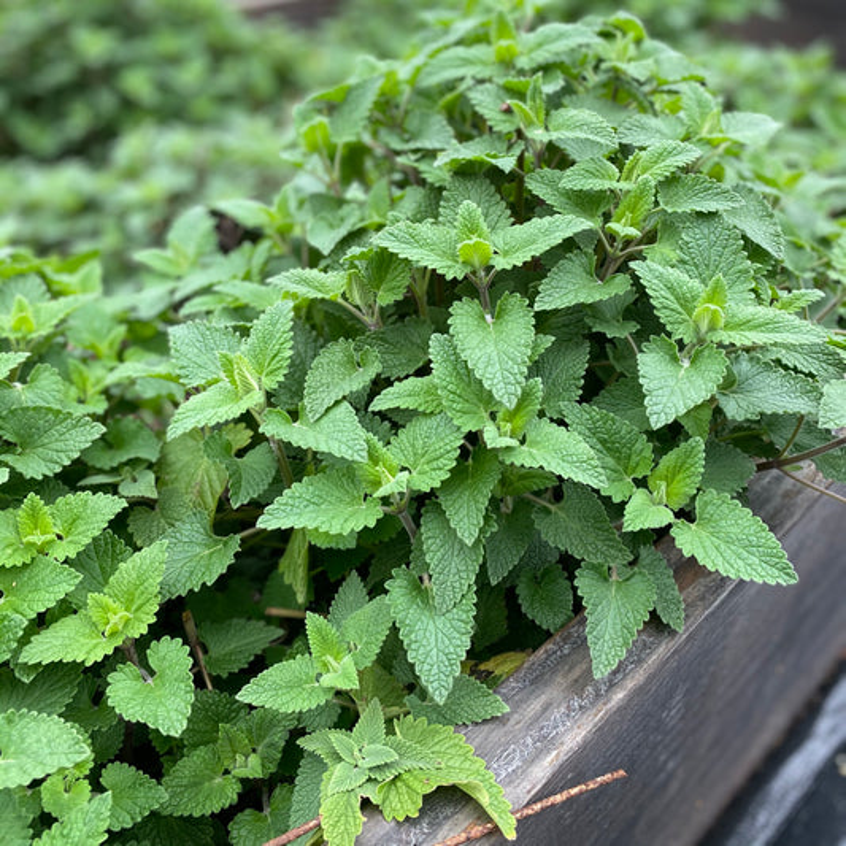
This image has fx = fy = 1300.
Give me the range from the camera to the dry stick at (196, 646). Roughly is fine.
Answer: The dry stick at (196, 646) sits about 0.70 meters away.
